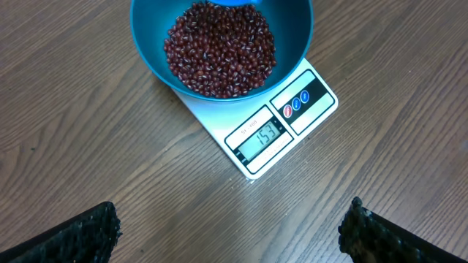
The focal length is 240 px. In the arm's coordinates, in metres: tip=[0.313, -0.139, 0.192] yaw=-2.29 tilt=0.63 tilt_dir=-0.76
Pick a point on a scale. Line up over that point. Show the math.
Scale: at (281, 128)
Where the gripper would land: (228, 188)
Error right in the picture: about 0.062 m
Error up in the picture: about 0.073 m
Picture right, in the arm's axes = (cos(yaw), sin(yaw)) = (cos(-2.29), sin(-2.29)) = (-0.659, -0.752)
Picture up, in the arm's axes = (-sin(yaw), cos(yaw)) = (0.752, -0.659)
Move = error right * picture right + error up * picture up = 0.062 * (-0.659, -0.752) + 0.073 * (0.752, -0.659) = (0.014, -0.095) m
Goal = tip + move = (0.313, -0.139) + (0.014, -0.095) = (0.327, -0.234) m
Length of the move = sqrt(0.014^2 + (-0.095)^2) = 0.096 m
Already lined up (within 0.02 m)? 0.096 >= 0.02, so no
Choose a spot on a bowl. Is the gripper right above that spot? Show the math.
Bowl: at (150, 44)
Where the gripper would land: (228, 188)
Error right in the picture: about -0.082 m
Error up in the picture: about 0.142 m
Picture right, in the arm's axes = (cos(yaw), sin(yaw)) = (cos(-2.29), sin(-2.29)) = (-0.659, -0.752)
Picture up, in the arm's axes = (-sin(yaw), cos(yaw)) = (0.752, -0.659)
Move = error right * picture right + error up * picture up = -0.082 * (-0.659, -0.752) + 0.142 * (0.752, -0.659) = (0.161, -0.032) m
Goal = tip + move = (0.313, -0.139) + (0.161, -0.032) = (0.474, -0.171) m
Length of the move = sqrt(0.161^2 + (-0.032)^2) = 0.164 m
Lined up (within 0.02 m)? 0.164 >= 0.02, so no
